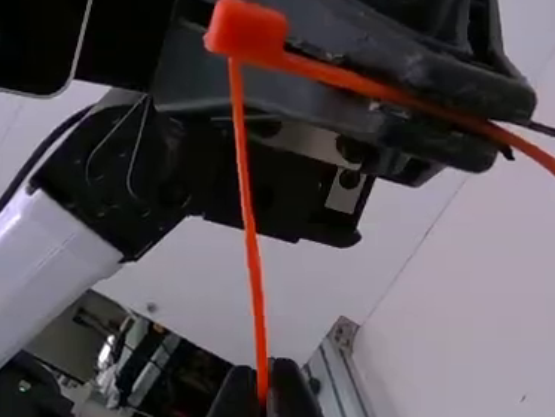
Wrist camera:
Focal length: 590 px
Q1. depth of the spot at pixel 164,295
(in cm) Digits only.
A1. 88.7

Q2. Using depth, how far is the spot at pixel 29,340 from the spot at pixel 247,73 (cm)? Digits only.
A2. 26.3

Q3. Looking at this photo, what's the depth of the spot at pixel 441,282 (cm)? Digits only.
A3. 79.6

